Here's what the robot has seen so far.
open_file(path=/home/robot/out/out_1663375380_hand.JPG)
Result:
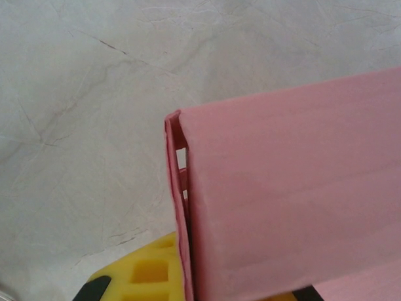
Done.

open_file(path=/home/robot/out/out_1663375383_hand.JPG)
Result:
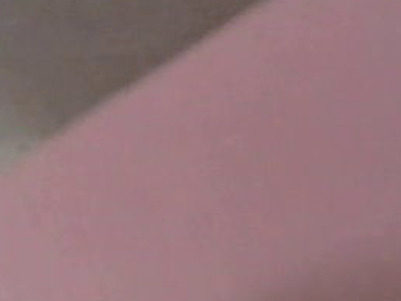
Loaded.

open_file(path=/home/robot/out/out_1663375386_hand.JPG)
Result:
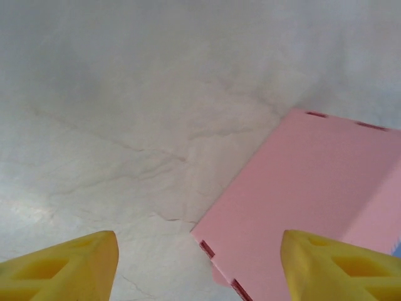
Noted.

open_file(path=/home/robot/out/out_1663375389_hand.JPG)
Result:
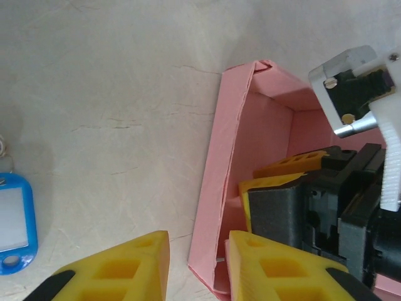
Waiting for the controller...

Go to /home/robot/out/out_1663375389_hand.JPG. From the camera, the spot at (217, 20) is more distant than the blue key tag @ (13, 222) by 0.067 metres.
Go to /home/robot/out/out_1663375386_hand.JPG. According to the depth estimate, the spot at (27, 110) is 0.116 metres from the camera.
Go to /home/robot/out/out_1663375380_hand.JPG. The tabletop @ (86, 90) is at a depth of 0.147 metres.
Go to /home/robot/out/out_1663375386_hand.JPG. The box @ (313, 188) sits 0.173 metres from the camera.
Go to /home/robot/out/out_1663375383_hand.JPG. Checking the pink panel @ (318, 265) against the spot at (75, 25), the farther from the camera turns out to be the spot at (75, 25).
